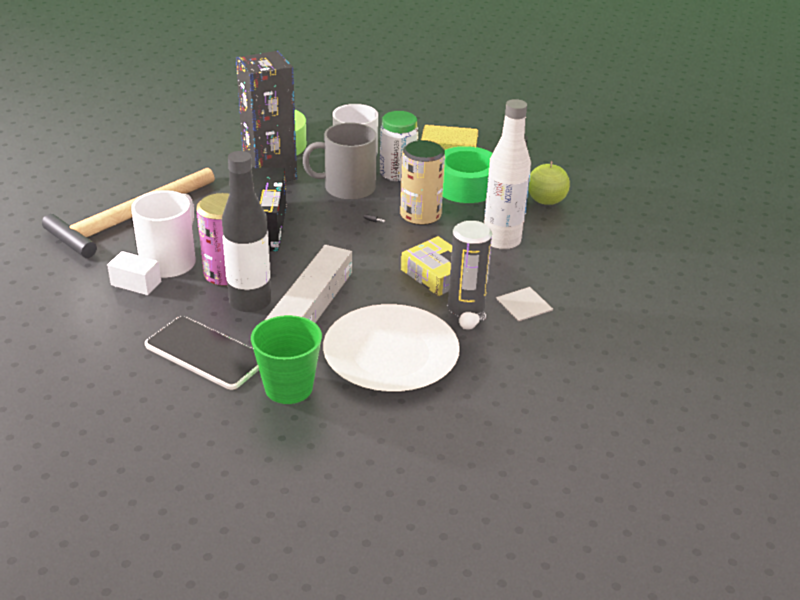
Q1. Could you check which is nearer to the camera, pixel (661,361) or pixel (265,60)?
A1. Pixel (661,361)

Q2. Could you estimate how far the mug seen at (347,162) is from the camera?
A2. 1.61 m

Q3. Give an estimate of the distance between the box seen at (429,264) and the phone seen at (205,352).
A3. 0.35 m

Q4. What's the camera depth reading for the jar seen at (394,141)?
A4. 1.66 m

Q5. I need to know: is the box seen at (429,264) over 2 m from the camera?
A5. Nope

